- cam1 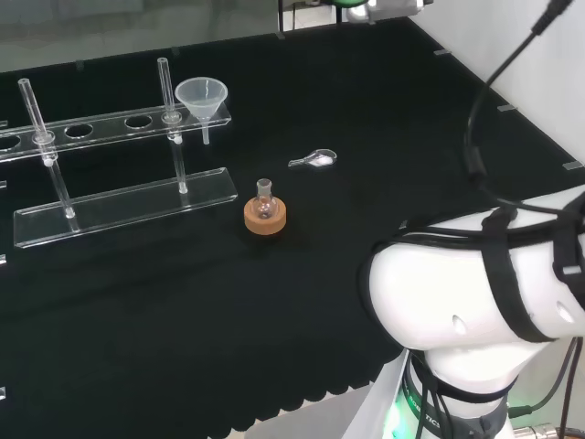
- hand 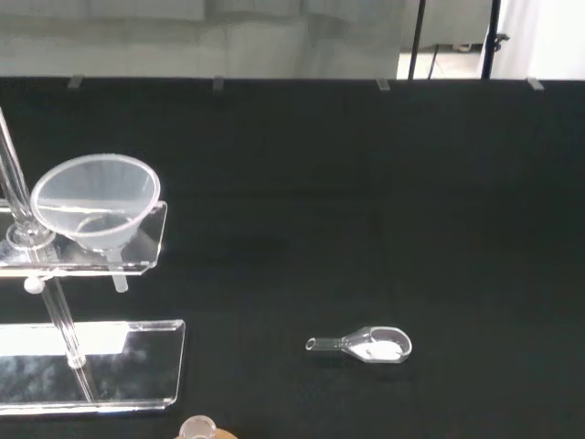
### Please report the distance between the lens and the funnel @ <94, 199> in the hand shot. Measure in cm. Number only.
43.6

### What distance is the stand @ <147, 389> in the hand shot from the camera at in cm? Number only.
52.7

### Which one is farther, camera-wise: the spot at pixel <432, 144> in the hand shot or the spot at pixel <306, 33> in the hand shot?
spot at pixel <306, 33> in the hand shot

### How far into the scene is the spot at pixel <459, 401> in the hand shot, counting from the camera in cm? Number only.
53.2

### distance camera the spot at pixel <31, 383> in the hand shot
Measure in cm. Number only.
52.7

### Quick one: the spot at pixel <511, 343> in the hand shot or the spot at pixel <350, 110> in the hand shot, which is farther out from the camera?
spot at pixel <350, 110> in the hand shot

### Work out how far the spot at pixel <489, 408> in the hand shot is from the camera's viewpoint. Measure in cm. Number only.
52.8

